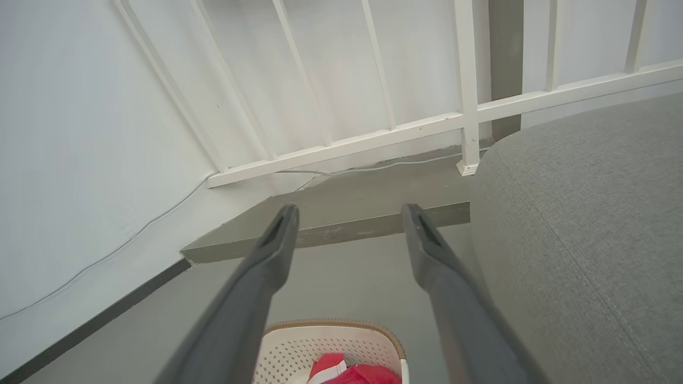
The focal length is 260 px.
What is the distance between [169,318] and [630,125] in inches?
41.16

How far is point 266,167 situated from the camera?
82.2 centimetres

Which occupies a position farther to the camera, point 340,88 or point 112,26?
point 340,88

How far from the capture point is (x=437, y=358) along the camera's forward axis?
1.462ft

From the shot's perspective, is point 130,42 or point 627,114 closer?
point 627,114

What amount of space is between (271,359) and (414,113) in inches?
32.89

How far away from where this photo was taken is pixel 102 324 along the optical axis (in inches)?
31.81

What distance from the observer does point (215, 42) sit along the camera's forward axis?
63.1cm

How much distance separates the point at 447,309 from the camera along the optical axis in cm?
6.7

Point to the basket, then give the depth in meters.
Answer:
(320, 341), 0.453 meters

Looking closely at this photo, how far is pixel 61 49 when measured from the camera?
0.587 meters

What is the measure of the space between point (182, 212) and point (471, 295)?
3.208 feet

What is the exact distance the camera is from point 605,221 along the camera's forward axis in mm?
213

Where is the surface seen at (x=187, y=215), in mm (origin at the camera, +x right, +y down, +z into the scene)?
(-519, 82, 876)

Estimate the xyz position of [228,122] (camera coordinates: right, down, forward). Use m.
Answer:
(-0.378, -0.233, 0.872)

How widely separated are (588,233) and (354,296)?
0.481 meters

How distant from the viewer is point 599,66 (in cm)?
63.3
